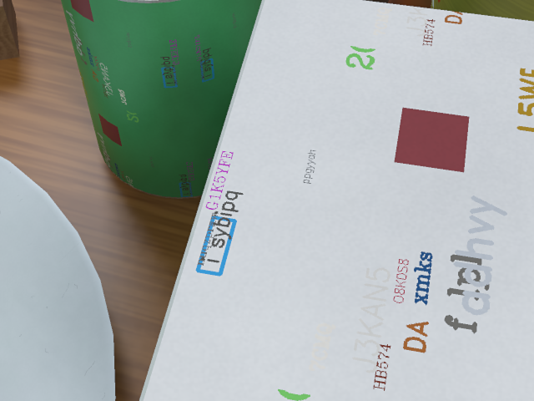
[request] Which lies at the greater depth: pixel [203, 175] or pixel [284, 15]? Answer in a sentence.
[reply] Of pixel [203, 175] and pixel [284, 15], the more distant from the viewpoint is pixel [203, 175].
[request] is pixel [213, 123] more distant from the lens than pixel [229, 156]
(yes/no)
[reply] Yes
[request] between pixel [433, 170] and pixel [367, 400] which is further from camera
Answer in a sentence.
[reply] Seen from the camera, of pixel [433, 170] and pixel [367, 400] the further one is pixel [433, 170].
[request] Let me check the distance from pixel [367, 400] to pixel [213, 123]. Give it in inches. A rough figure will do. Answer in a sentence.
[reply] Going straight from pixel [367, 400] to pixel [213, 123] covers 8 inches.
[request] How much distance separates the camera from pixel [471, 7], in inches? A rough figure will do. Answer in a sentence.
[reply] By my estimate, pixel [471, 7] is 10 inches from the camera.
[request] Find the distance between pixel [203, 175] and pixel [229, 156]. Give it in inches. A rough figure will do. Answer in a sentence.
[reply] The 3D distance between pixel [203, 175] and pixel [229, 156] comes to 7 inches.
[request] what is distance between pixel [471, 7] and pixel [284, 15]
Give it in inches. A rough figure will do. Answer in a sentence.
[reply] The direct distance between pixel [471, 7] and pixel [284, 15] works out to 3 inches.
